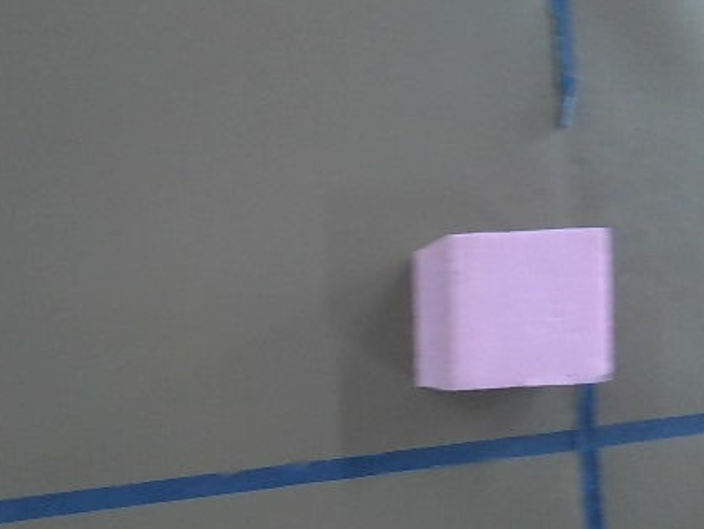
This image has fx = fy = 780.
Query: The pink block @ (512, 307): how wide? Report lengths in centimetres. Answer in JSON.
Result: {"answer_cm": 5.8}
